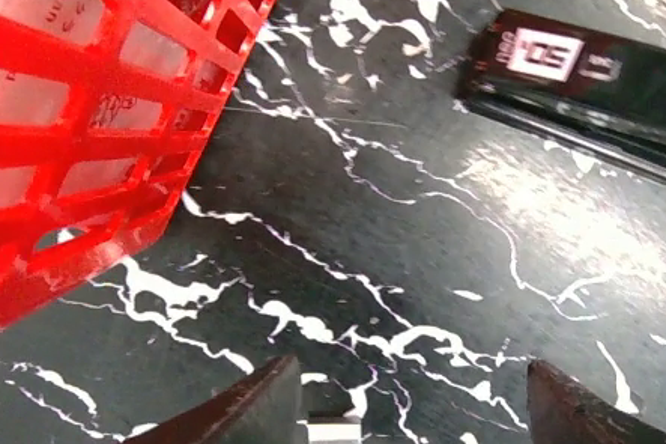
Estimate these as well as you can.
How close are the fingertips to the red basket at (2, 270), distance-wise? No need to be exact. ~9 centimetres.
